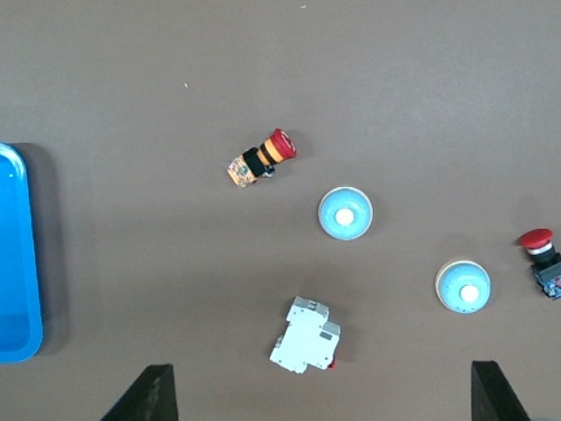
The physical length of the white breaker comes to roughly 8.4 centimetres.
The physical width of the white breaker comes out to 5.9 centimetres.
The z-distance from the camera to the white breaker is 58.5 centimetres.
